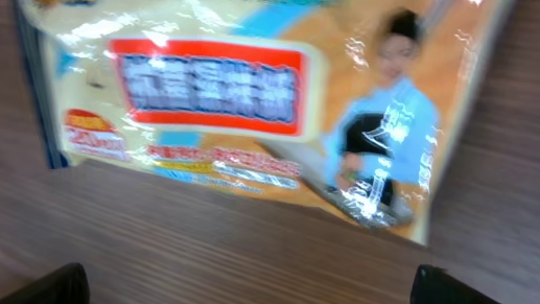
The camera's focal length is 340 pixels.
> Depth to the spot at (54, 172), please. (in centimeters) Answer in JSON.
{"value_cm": 25.1}
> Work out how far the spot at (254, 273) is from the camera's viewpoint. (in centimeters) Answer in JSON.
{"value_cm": 22.8}
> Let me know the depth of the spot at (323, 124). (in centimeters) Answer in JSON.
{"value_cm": 14.5}
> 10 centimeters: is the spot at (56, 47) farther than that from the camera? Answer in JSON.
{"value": true}
